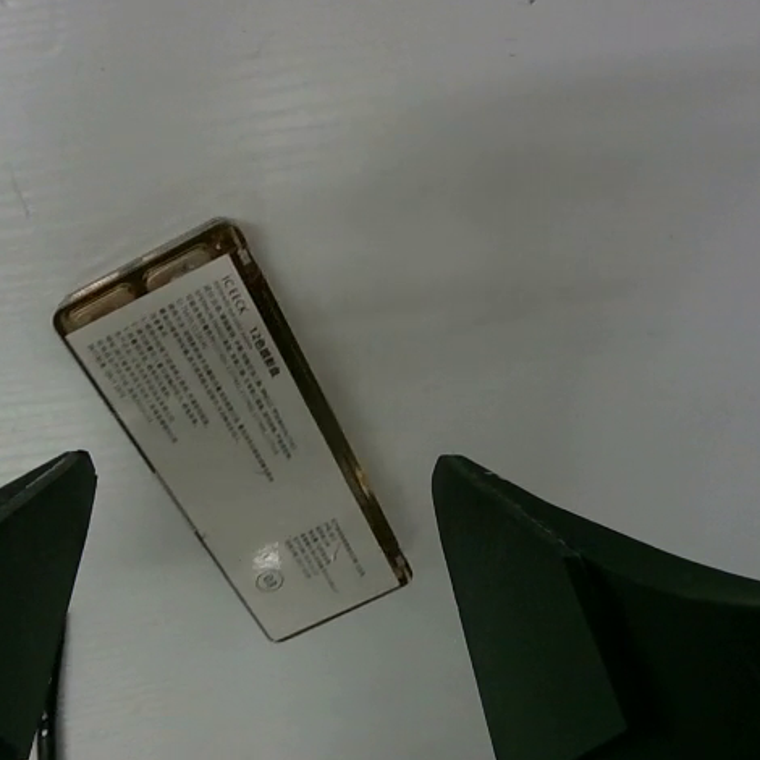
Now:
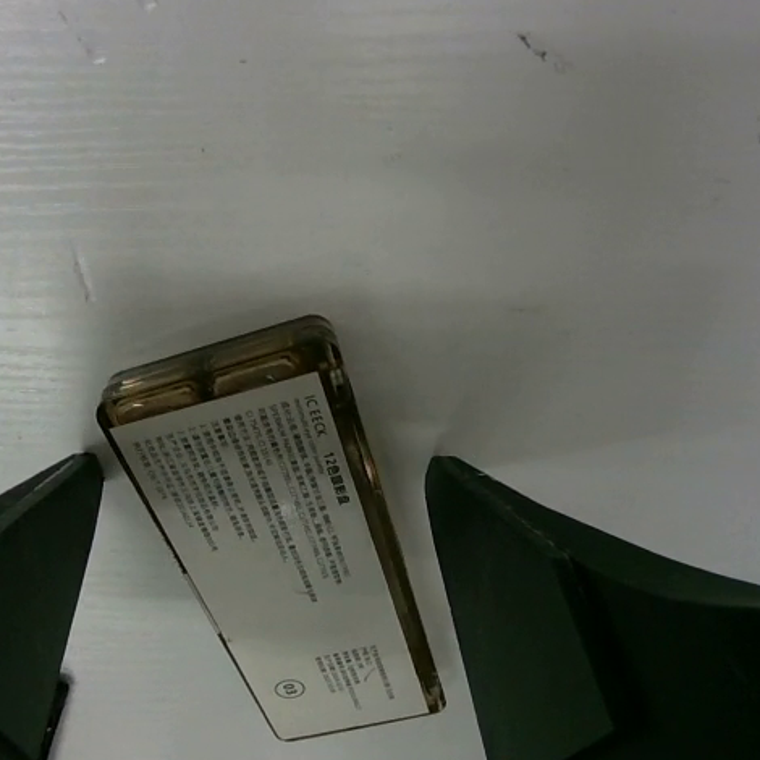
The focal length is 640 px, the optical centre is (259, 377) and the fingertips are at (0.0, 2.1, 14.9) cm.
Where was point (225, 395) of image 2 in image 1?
[156, 288]
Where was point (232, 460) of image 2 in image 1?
[173, 348]
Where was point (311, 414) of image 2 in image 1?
[230, 294]
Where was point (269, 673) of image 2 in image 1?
[248, 567]
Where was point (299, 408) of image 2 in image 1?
[220, 289]
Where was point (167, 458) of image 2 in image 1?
[118, 355]
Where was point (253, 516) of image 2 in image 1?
[201, 401]
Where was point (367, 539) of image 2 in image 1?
[303, 407]
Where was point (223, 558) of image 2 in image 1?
[184, 449]
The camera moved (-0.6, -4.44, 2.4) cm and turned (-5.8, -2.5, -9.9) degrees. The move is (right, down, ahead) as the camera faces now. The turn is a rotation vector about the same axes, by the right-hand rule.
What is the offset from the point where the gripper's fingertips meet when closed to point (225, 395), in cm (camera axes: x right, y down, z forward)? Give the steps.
In image 1: (156, 288)
Lens distortion: small
With the camera's turn undone = (156, 288) rotated by (5.8, 2.5, 9.9) degrees = (205, 207)
Parallax in y = 207 − 395 = -188 px
Pixels from centre = 207 − 377 = -170 px
Depth = (focal length × move down − pixels from centre × move ahead) / parallax = (640 × (-4.44) − (-170) × 2.4) / (-188) = (-2841.6 − (-408)) / (-188) = -2433.6 / (-188) = 12.9 cm
Right of the camera = (x − centre x) × depth / focal length = (225 − 259) × 12.9 / 640 = -0.7 cm
Down from the camera = (y − centre y) × depth / focal length = (395 − 377) × 12.9 / 640 = 0.4 cm
Offset = (right, down, depth) − fingertips = (-0.7, 0.4, 12.9) − (0.0, 2.1, 14.9) = (-0.7, -1.7, -2.0) cm
Is that point where the fingertips would close? no
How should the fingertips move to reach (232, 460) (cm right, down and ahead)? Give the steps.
In image 1: (173, 348)
Lens distortion: small
With the camera's turn undone = (173, 348) rotated by (5.8, 2.5, 9.9) degrees = (212, 271)
Parallax in y = 271 − 460 = -189 px
Pixels from centre = 271 − 377 = -106 px
Depth = (focal length × move down − pixels from centre × move ahead) / parallax = (640 × (-4.44) − (-106) × 2.4) / (-189) = (-2841.6 − (-254.4)) / (-189) = -2587.2 / (-189) = 13.7 cm
Right of the camera = (x − centre x) × depth / focal length = (232 − 259) × 13.7 / 640 = -0.6 cm
Down from the camera = (y − centre y) × depth / focal length = (460 − 377) × 13.7 / 640 = 1.8 cm
Offset = (right, down, depth) − fingertips = (-0.6, 1.8, 13.7) − (0.0, 2.1, 14.9) = (-0.6, -0.3, -1.2) cm
Is that point where the fingertips would close? maybe
